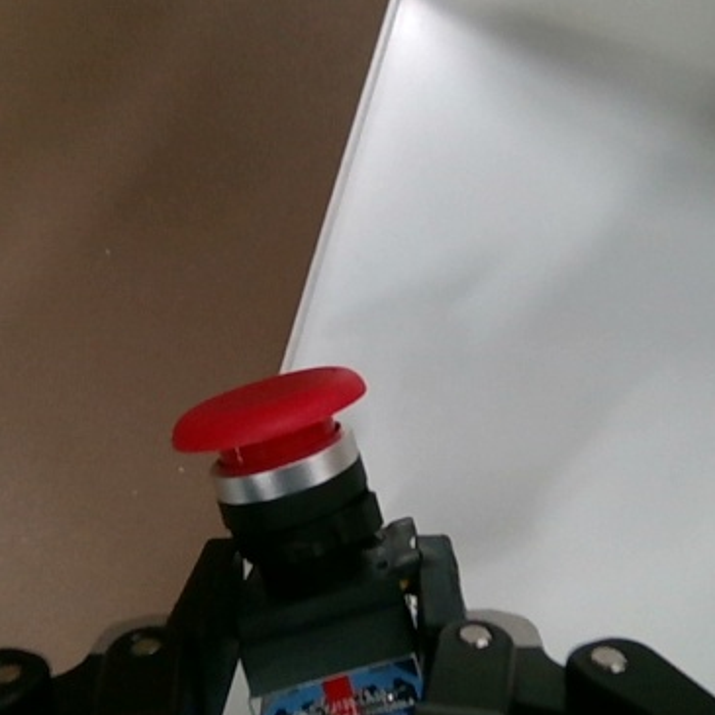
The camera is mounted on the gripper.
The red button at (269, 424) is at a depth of 14 cm.
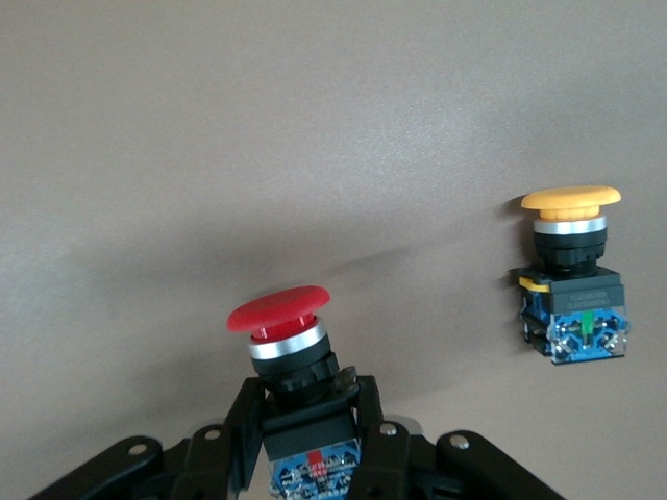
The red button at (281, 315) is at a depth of 14 cm.
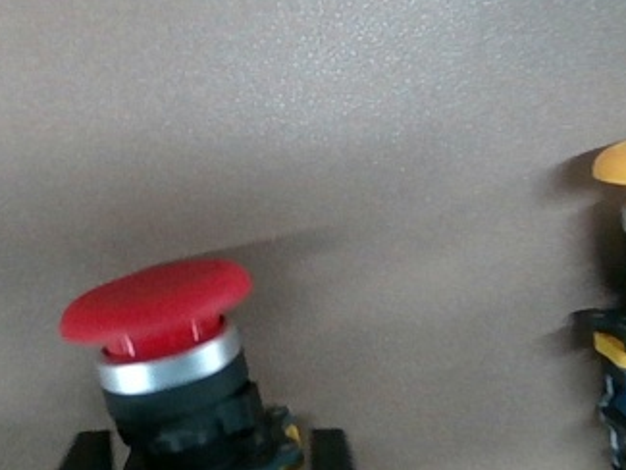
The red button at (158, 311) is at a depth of 14 cm.
